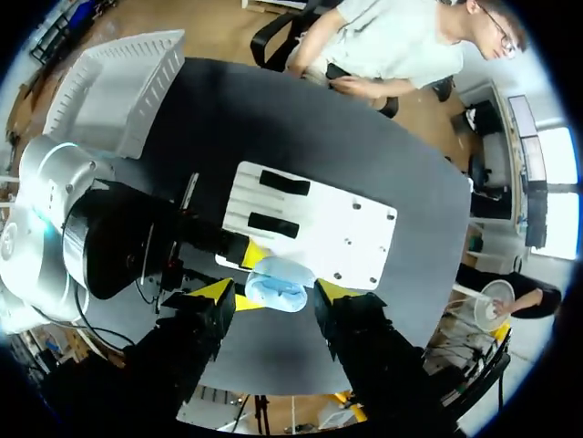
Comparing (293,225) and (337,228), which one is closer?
(293,225)

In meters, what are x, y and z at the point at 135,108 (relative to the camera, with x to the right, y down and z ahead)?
(-0.205, -0.148, 0.183)

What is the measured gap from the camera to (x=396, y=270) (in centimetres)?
33.8

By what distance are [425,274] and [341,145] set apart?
368mm

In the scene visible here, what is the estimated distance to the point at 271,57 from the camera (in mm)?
622

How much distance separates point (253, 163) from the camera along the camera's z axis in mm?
279

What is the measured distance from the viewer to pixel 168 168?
10.43 inches

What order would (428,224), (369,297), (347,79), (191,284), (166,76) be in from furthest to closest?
(347,79), (428,224), (166,76), (191,284), (369,297)

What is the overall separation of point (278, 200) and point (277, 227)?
0.044m

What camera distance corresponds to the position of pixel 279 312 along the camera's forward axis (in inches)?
11.79

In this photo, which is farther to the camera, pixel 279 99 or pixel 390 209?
pixel 390 209

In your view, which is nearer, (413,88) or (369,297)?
(369,297)

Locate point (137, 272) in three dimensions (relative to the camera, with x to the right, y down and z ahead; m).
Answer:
(-0.109, 0.045, 0.111)

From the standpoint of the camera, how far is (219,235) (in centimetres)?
14.0

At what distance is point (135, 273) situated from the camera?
4.27 inches

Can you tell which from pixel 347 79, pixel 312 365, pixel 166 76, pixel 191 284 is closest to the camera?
pixel 191 284

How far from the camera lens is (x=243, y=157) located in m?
0.285

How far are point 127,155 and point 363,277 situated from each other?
0.450 metres

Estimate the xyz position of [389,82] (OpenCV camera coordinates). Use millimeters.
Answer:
(398, -480, 506)

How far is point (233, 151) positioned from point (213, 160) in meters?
0.034

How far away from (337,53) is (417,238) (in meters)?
0.620

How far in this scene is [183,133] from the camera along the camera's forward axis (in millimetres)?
267

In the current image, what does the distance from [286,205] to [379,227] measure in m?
0.176
